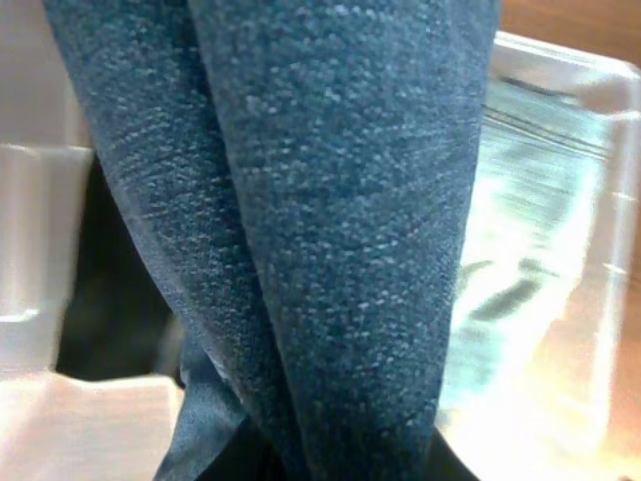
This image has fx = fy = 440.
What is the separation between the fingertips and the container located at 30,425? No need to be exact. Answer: 33cm
